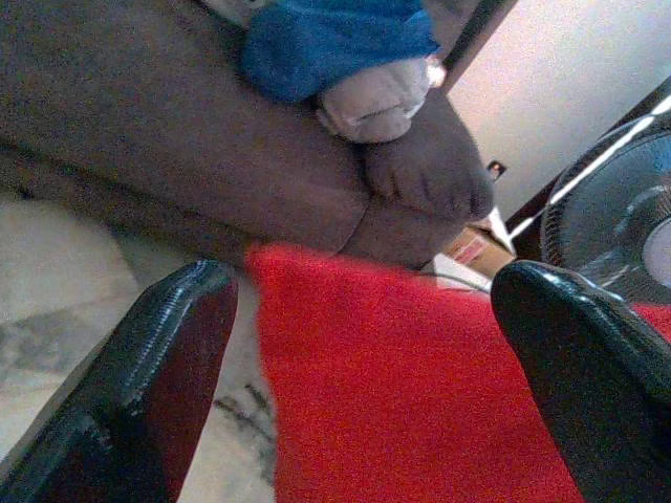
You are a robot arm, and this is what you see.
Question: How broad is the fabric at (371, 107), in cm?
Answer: Approximately 13.3 cm.

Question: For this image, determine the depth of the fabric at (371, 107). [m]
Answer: Somewhere near 0.787 m.

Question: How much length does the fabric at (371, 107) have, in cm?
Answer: Looks like 21.0 cm.

